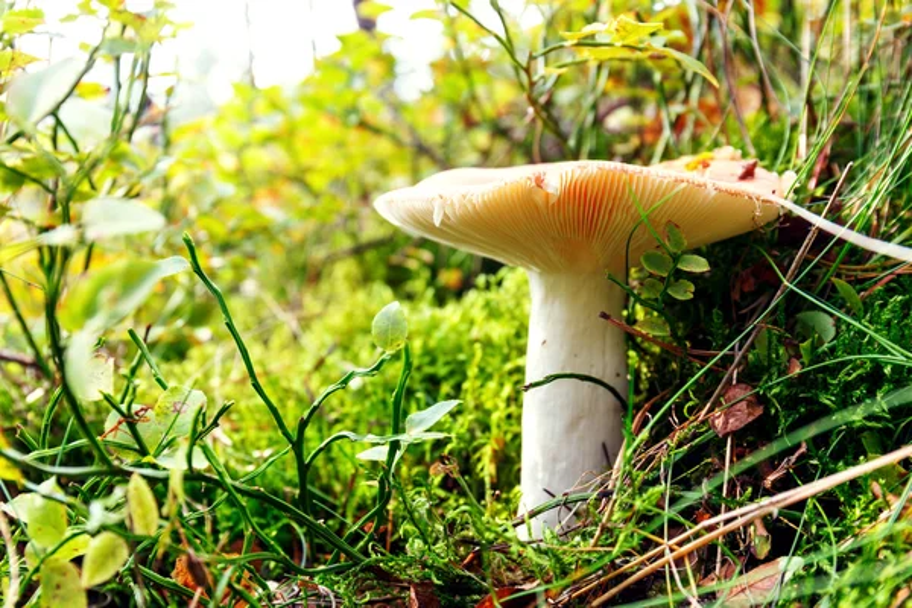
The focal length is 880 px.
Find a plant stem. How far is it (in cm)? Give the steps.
Location: (237, 341)
Edges: (184, 233), (292, 446)
Apparent size = sqrt((292 - 184)**2 + (446 - 233)**2) = 239 px
Physical size ~ 5.2 cm
Depth = focal length * physical size / apparent size = 880 * 5.2 / 239 = 19.1 cm
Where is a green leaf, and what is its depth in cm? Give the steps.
Location: (116, 292)
Edges: (61, 319), (181, 257)
Apparent size = sqrt((181 - 61)**2 + (319 - 257)**2) = 135 px
Physical size ~ 2.3 cm
Depth = focal length * physical size / apparent size = 880 * 2.3 / 135 = 15.0 cm
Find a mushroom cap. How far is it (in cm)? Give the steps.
Location: (584, 210)
Edges: (383, 216), (782, 195)
Apparent size = sqrt((782 - 383)**2 + (216 - 195)**2) = 400 px
Physical size ~ 10.7 cm
Depth = focal length * physical size / apparent size = 880 * 10.7 / 400 = 23.5 cm
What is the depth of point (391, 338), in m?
0.195
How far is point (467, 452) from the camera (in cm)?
30.7
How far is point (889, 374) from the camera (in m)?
0.226
